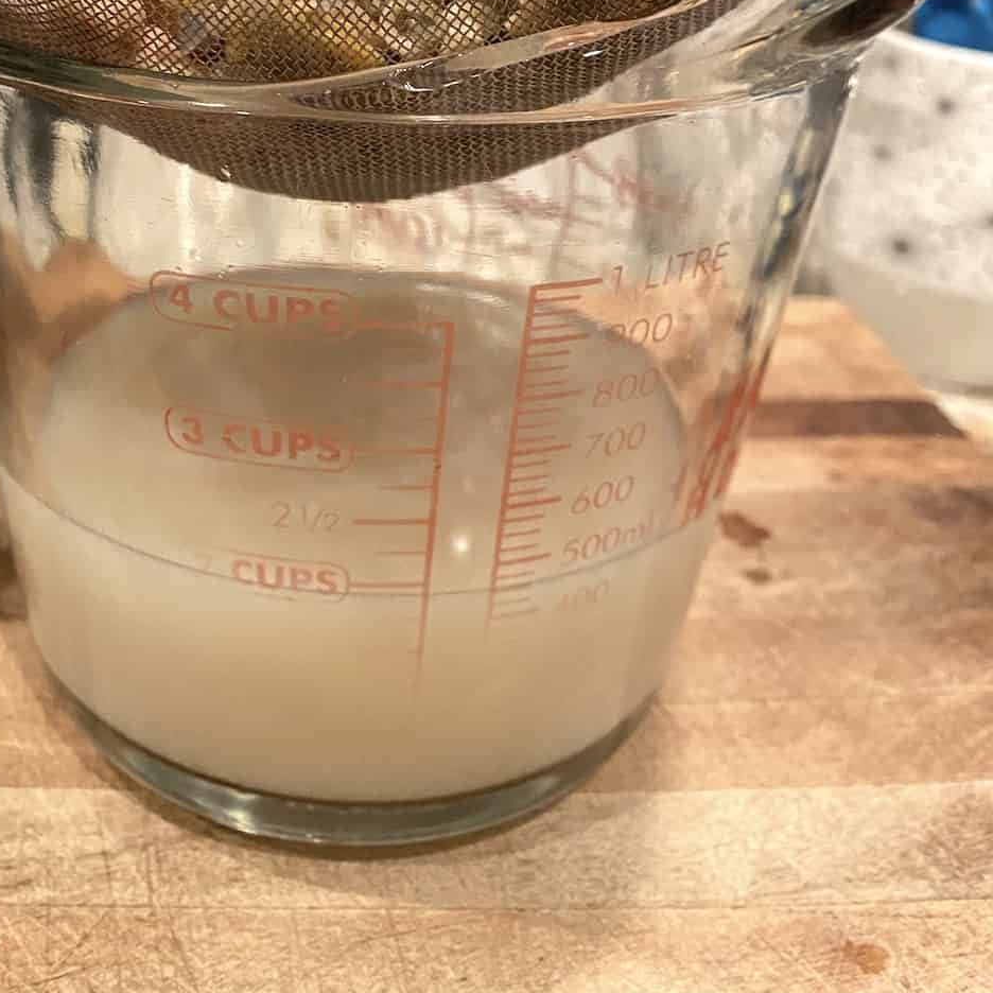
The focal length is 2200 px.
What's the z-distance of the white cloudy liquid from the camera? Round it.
35 cm
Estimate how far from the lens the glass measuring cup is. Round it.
34 cm
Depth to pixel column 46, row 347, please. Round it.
37 cm
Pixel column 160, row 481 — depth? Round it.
35 cm
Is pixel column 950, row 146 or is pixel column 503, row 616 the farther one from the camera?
pixel column 950, row 146
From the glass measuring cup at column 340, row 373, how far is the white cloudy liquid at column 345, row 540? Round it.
3 cm
